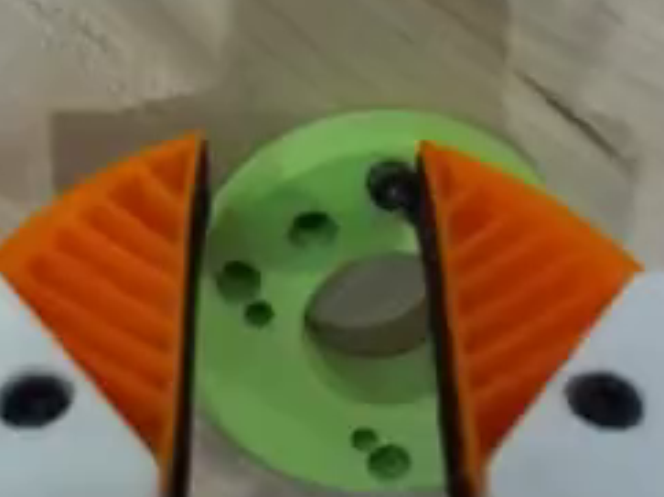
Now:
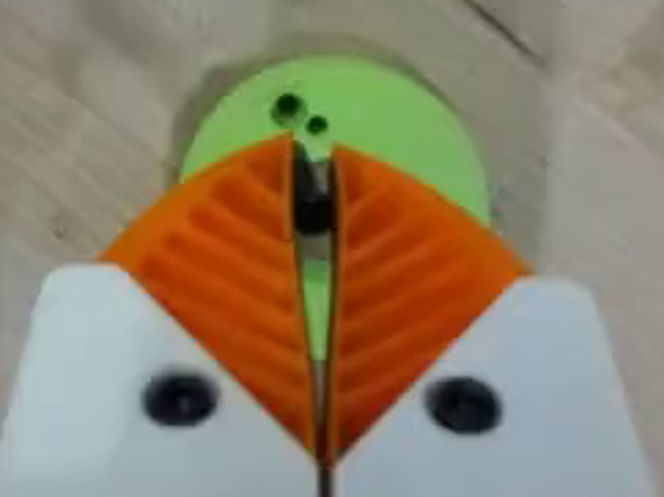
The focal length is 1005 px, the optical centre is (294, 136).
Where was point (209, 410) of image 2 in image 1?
on the gripper
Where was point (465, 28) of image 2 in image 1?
[530, 121]
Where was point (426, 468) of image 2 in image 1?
on the gripper
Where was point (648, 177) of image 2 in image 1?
out of view
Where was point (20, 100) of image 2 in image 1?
out of view
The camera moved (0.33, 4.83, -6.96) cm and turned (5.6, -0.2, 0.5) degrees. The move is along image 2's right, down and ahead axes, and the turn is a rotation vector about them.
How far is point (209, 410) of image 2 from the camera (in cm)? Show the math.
Match in image 1: it moves with the camera, so can't triangulate
Estimated depth ≈ 13.9 cm
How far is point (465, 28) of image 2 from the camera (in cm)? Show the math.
Match in image 1: (530, 121)
Lens distortion: small
With the camera's turn undone = (530, 121) rotated by (-5.6, 0.2, -0.5) degrees = (535, 217)
Disparity in y = 217 - 28 = 189 px
Pixels from centre = 217 - 136 = 81 px
Depth = (focal length * move down - pixels from centre * move ahead) / disparity = (1005 * 4.83 - 81 * (-6.96)) / 189 = (4854.15 - (-563.76)) / 189 = 5417.91 / 189 = 28.7 cm
